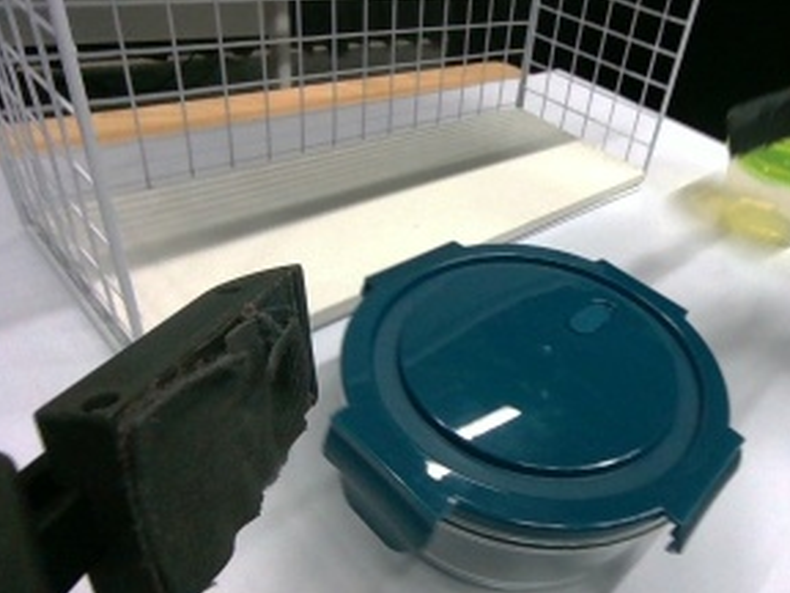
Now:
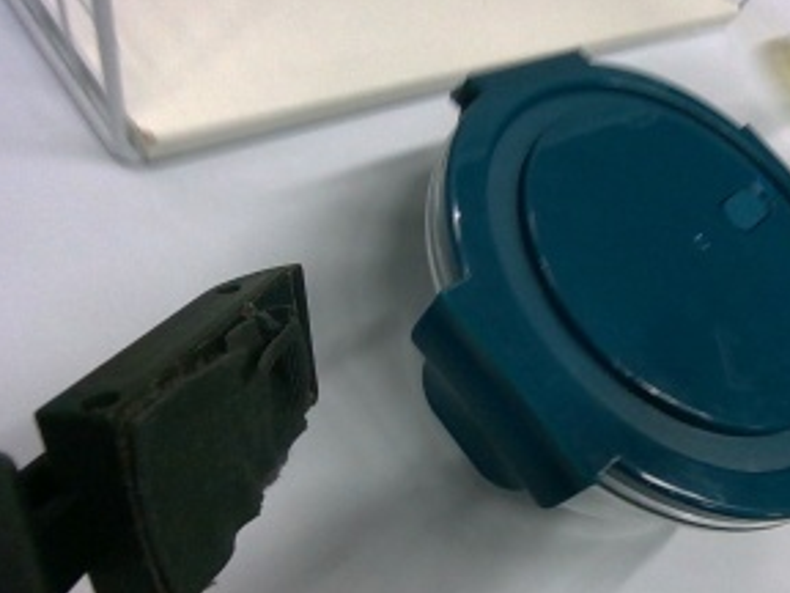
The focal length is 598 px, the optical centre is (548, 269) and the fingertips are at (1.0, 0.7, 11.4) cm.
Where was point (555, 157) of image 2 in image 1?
[426, 317]
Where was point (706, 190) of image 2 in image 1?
[554, 312]
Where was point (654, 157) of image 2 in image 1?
[512, 296]
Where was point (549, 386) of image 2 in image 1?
[407, 459]
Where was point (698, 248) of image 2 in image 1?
[543, 353]
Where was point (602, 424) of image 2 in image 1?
[450, 481]
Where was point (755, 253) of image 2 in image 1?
[598, 347]
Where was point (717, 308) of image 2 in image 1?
[556, 389]
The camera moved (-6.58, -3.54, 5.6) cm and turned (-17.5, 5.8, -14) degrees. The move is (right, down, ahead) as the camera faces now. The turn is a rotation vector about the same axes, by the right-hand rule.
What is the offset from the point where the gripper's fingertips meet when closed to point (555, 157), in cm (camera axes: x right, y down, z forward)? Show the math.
Same point in image 1: (426, 317)
Lens distortion: small
With the camera's turn undone = (426, 317) rotated by (17.5, -5.8, 14) degrees = (371, 91)
Parallax in x = 371 - 555 = -184 px
Pixels from centre = 371 - 548 = -177 px
Depth = (focal length × move right - pixels from centre × move ahead) / parallax = (598 × (-6.58) - (-177) × 5.6) / (-184) = (-3934.84 - (-991.2)) / (-184) = -2943.64 / (-184) = 16.0 cm
Right of the camera = (x - centre x) × depth / focal length = (555 - 548) × 16.0 / 598 = 0.2 cm
Down from the camera = (y - centre y) × depth / focal length = (157 - 269) × 16.0 / 598 = -3.0 cm
Offset = (right, down, depth) - fingertips = (0.2, -3.0, 16.0) - (1.0, 0.7, 11.4) = (-0.8, -3.7, 4.6) cm
Would closing now pinch that exact spot? no
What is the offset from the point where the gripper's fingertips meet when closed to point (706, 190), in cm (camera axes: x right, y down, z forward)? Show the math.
Same point in image 1: (554, 312)
Lens distortion: small
With the camera's turn undone = (554, 312) rotated by (17.5, -5.8, 14) degrees = (505, 121)
Parallax in x = 505 - 706 = -201 px
Pixels from centre = 505 - 548 = -43 px
Depth = (focal length × move right - pixels from centre × move ahead) / parallax = (598 × (-6.58) - (-43) × 5.6) / (-201) = (-3934.84 - (-240.8)) / (-201) = -3694.04 / (-201) = 18.4 cm
Right of the camera = (x - centre x) × depth / focal length = (706 - 548) × 18.4 / 598 = 4.9 cm
Down from the camera = (y - centre y) × depth / focal length = (190 - 269) × 18.4 / 598 = -2.4 cm
Offset = (right, down, depth) - fingertips = (4.9, -2.4, 18.4) - (1.0, 0.7, 11.4) = (3.9, -3.1, 7.0) cm
Would closing now pinch that exact spot? no
